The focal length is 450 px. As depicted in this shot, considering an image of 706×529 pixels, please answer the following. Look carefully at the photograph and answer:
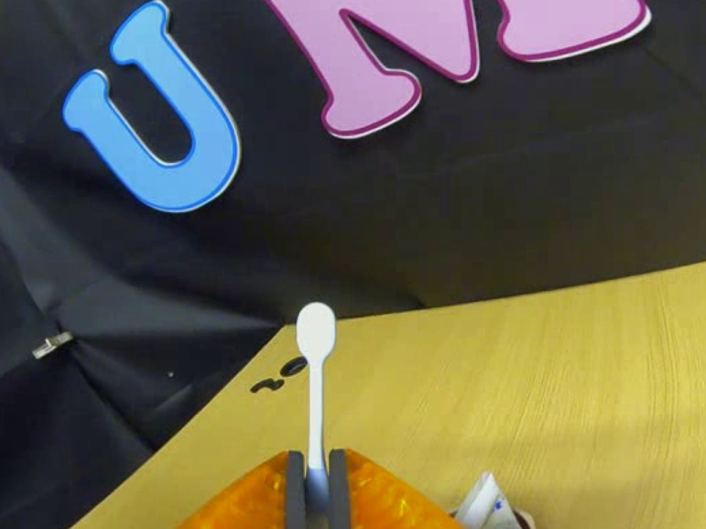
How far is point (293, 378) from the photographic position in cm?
68.3

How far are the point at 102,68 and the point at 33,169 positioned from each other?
15.80 inches

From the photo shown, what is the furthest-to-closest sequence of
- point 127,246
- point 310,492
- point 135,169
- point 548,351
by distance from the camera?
1. point 127,246
2. point 135,169
3. point 548,351
4. point 310,492

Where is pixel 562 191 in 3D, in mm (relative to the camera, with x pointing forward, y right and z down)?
(426, 226, -88)

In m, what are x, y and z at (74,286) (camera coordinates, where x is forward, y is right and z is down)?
(0.877, -0.650, 0.058)

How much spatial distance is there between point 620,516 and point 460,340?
1.175 feet

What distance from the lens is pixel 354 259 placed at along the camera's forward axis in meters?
0.624

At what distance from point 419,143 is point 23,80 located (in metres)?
0.743

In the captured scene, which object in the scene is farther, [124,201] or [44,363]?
[44,363]

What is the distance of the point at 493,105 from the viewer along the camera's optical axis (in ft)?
1.285

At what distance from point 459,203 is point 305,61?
0.817 ft

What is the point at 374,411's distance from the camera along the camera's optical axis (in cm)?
50.8

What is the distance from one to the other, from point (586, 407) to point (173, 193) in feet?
2.141

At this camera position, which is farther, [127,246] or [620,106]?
[127,246]

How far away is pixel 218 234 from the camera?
2.229 feet

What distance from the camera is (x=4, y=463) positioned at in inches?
27.53

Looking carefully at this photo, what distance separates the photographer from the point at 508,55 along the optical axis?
34.8cm

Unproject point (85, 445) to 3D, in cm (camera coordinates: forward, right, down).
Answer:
(87.5, -66.9, 53.0)

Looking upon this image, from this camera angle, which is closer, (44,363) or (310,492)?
(310,492)

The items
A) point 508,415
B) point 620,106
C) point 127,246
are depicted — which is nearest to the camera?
point 620,106

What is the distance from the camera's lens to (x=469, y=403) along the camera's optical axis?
1.445 ft

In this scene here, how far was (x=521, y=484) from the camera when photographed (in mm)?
306

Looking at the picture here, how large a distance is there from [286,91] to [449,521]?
1.601ft
